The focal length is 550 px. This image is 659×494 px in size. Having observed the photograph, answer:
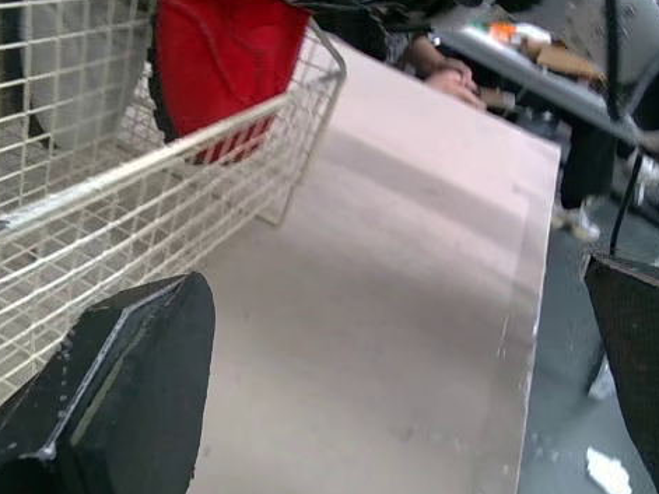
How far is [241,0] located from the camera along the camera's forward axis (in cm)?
22.4

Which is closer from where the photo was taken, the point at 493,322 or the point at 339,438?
the point at 339,438

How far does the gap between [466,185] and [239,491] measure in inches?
14.67

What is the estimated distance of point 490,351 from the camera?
30.6 centimetres

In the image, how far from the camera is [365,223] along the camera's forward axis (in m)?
0.381

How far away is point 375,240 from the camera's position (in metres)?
0.367

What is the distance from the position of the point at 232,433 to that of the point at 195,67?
14.7 cm

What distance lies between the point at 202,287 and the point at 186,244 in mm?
201

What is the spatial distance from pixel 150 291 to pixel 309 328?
197 millimetres

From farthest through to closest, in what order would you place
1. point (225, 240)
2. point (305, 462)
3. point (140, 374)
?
point (225, 240)
point (305, 462)
point (140, 374)

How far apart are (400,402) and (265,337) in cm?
6.9

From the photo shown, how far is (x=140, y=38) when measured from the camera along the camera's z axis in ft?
0.799

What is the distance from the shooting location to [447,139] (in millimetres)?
585

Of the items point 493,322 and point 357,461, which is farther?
point 493,322

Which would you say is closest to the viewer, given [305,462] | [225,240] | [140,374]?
[140,374]

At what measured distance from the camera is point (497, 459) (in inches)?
9.55

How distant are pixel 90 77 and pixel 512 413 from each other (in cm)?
25.0

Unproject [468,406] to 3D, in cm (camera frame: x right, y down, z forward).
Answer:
(6.7, 7.7, 26.5)

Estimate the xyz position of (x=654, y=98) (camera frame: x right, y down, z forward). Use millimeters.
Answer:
(186, -85, 311)

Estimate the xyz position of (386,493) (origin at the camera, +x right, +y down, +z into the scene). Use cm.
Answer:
(2.2, 9.5, 21.1)

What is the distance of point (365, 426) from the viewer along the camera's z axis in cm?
23.5

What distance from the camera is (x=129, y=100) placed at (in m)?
0.267

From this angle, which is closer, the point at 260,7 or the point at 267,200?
the point at 260,7
